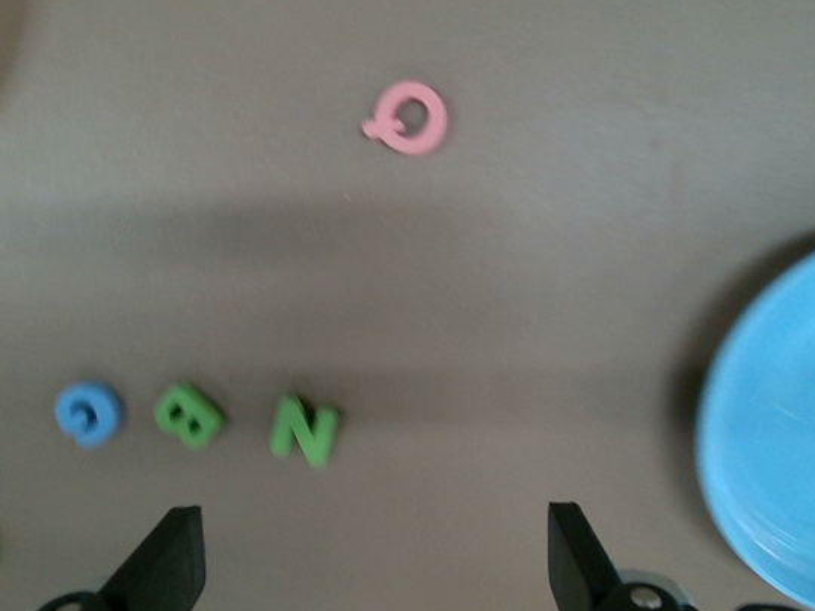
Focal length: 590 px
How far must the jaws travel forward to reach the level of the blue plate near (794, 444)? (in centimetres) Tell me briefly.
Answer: Estimated 12.1 cm.
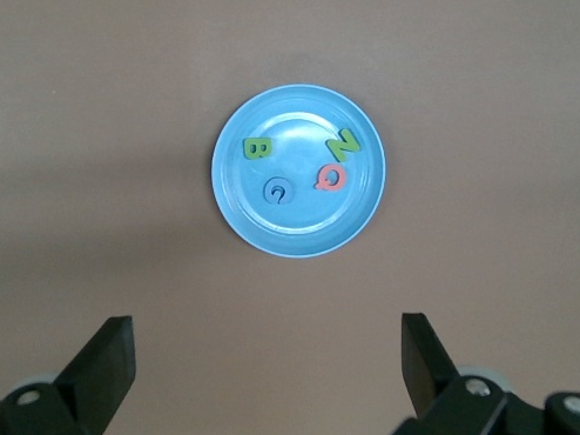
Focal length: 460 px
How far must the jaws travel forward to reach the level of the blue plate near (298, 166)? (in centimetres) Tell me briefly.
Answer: Estimated 37.4 cm.
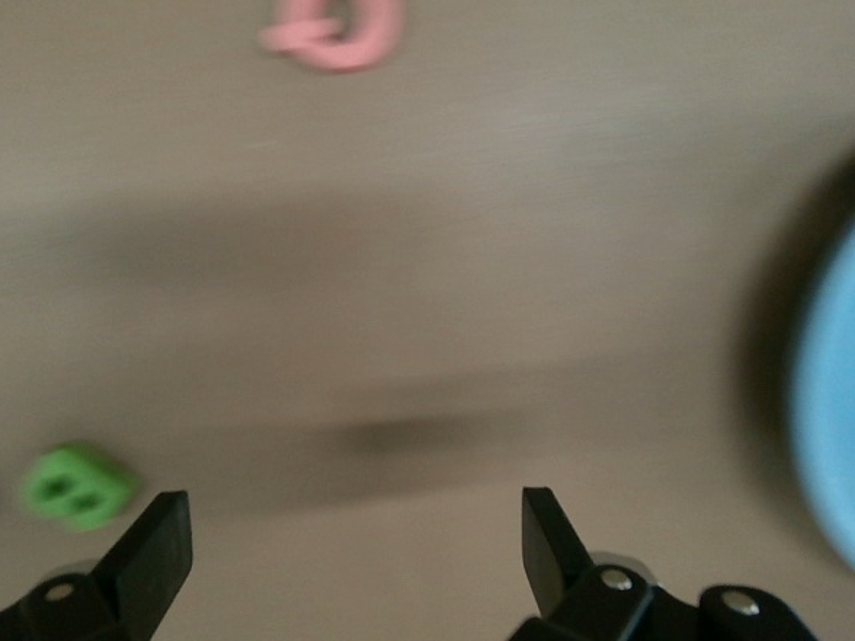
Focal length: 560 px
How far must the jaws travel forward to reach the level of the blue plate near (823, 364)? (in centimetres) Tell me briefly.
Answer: Estimated 2.4 cm.
